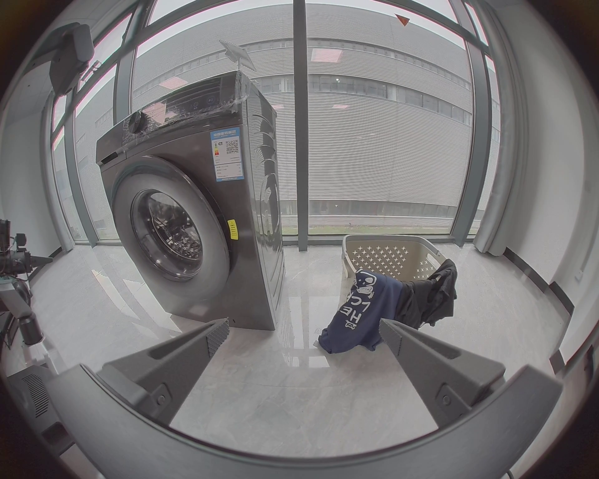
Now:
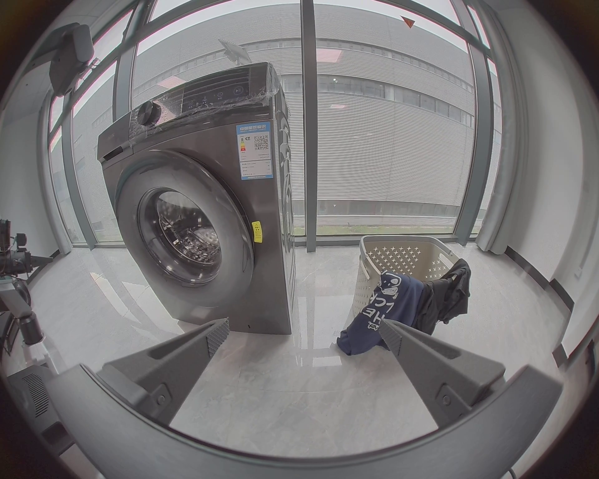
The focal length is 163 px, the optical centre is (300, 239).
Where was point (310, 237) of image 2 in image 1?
[301, 236]
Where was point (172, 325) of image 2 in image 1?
[166, 319]
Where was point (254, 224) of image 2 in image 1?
[229, 222]
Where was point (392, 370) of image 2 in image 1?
[374, 371]
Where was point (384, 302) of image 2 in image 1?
[359, 301]
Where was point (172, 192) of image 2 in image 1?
[160, 193]
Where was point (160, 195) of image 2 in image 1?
[151, 196]
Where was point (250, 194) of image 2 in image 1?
[225, 195]
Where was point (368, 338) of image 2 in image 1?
[348, 337]
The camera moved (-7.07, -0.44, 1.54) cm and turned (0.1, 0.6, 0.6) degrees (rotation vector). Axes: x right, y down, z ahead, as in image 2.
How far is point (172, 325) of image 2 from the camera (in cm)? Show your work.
In image 1: (166, 319)
Lens distortion: too large to triangulate
Estimated depth ≈ 60.7 cm
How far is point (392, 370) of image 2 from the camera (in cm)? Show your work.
In image 1: (374, 371)
Lens distortion: too large to triangulate
Estimated depth ≈ 44.2 cm
